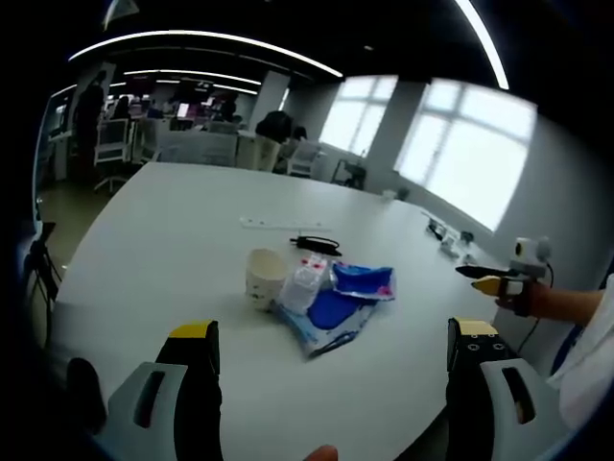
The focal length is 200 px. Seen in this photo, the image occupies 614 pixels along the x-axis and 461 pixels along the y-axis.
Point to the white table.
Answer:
(174, 230)

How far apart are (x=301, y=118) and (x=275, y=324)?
5.973 metres

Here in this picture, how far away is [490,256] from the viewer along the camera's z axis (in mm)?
1372

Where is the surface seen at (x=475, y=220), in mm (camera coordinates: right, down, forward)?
(1747, -180, 1931)

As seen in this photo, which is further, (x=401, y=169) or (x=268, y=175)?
(x=401, y=169)

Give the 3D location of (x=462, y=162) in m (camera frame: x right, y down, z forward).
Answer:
(1.694, -0.907, 2.008)

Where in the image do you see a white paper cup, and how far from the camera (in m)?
(265,276), 0.273 m

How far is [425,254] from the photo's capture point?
0.785 metres

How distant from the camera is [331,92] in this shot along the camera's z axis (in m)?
4.054

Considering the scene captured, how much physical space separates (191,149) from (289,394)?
1137mm

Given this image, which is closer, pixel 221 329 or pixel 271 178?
pixel 221 329

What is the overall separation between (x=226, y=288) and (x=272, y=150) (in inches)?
100.05

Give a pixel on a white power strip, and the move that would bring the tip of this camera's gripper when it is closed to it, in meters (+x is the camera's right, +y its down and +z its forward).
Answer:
(273, 224), offset (-0.150, -0.084, 0.452)

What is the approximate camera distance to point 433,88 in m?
2.141

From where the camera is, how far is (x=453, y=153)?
209.7 centimetres

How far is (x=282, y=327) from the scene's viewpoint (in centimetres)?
29.4

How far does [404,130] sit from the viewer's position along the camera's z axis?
8.731 feet

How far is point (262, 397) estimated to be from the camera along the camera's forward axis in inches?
7.18

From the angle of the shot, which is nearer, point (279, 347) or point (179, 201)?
point (279, 347)

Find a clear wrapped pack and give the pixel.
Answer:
[304,281]

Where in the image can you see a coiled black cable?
(317, 243)

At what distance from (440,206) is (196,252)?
2.637m
